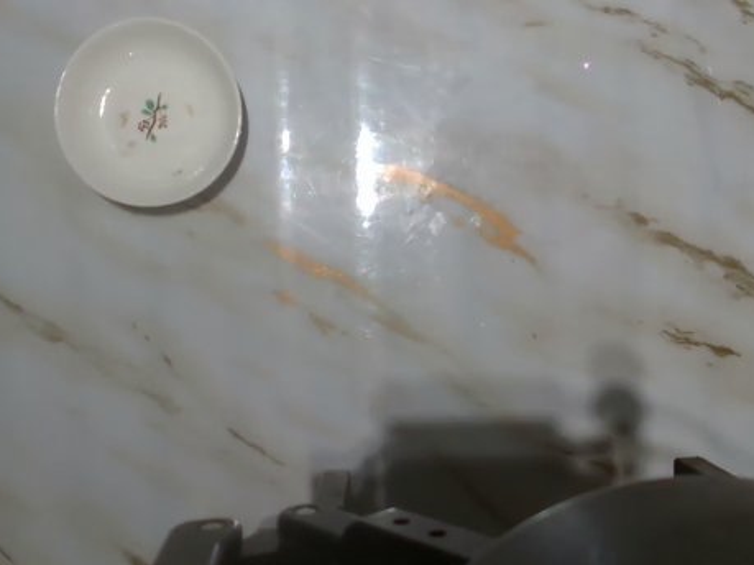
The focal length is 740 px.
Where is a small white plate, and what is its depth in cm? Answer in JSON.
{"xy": [147, 101], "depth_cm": 42.1}
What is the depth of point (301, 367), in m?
0.43
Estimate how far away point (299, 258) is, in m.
0.43
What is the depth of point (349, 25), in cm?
42.2
